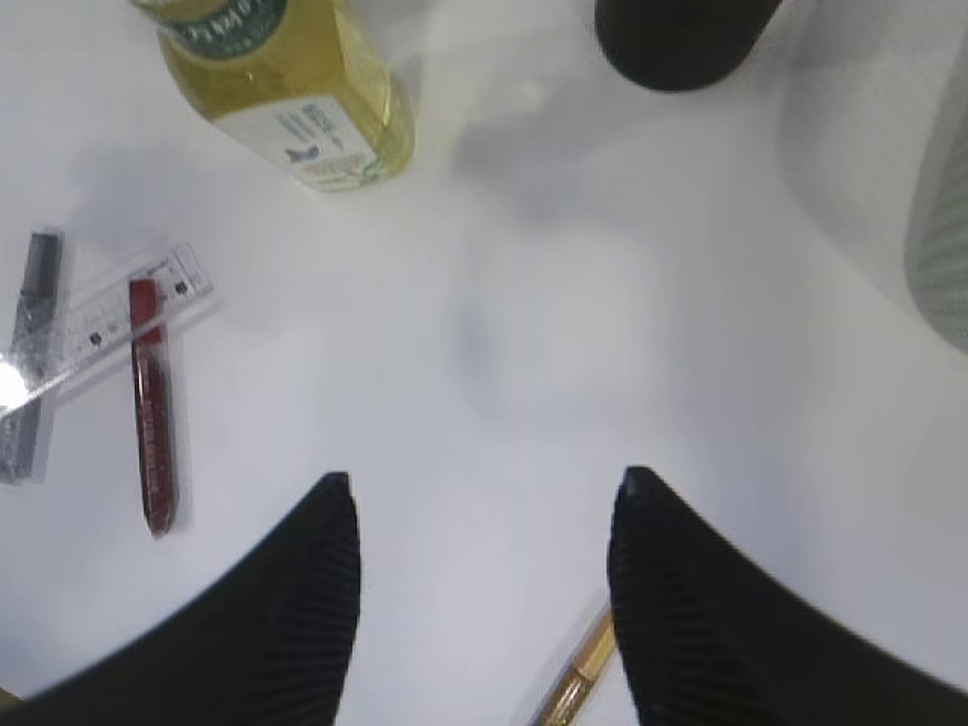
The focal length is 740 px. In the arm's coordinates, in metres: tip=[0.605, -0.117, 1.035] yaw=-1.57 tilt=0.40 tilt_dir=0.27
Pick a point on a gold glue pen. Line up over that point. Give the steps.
Gold glue pen: pixel (572, 688)
Where the gripper would land: (527, 364)
Offset right in the picture ≈ 0.020 m
Offset up in the picture ≈ -0.147 m
Picture right, in the arm's axes = (cos(yaw), sin(yaw)) = (cos(-1.57), sin(-1.57)) = (0.001, -1.000)
Picture up, in the arm's axes = (-sin(yaw), cos(yaw)) = (1.000, 0.001)
Move = offset right * picture right + offset up * picture up = 0.020 * (0.001, -1.000) + (-0.147) * (1.000, 0.001) = (-0.147, -0.020) m
Goal = tip + move = (0.605, -0.117) + (-0.147, -0.020) = (0.458, -0.137) m
Length of the move = sqrt((-0.147)^2 + (-0.020)^2) = 0.148 m
Already lined up (within 0.02 m)? 0.148 >= 0.02, so no
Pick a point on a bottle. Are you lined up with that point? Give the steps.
Bottle: pixel (663, 44)
Where the gripper would land: (527, 364)
Offset right in the picture ≈ 0.058 m
Offset up in the picture ≈ 0.138 m
Picture right, in the arm's axes = (cos(yaw), sin(yaw)) = (cos(-1.57), sin(-1.57)) = (0.001, -1.000)
Picture up, in the arm's axes = (-sin(yaw), cos(yaw)) = (1.000, 0.001)
Move = offset right * picture right + offset up * picture up = 0.058 * (0.001, -1.000) + 0.138 * (1.000, 0.001) = (0.138, -0.058) m
Goal = tip + move = (0.605, -0.117) + (0.138, -0.058) = (0.743, -0.175) m
Length of the move = sqrt(0.138^2 + (-0.058)^2) = 0.150 m
Lined up (within 0.02 m)? 0.150 >= 0.02, so no
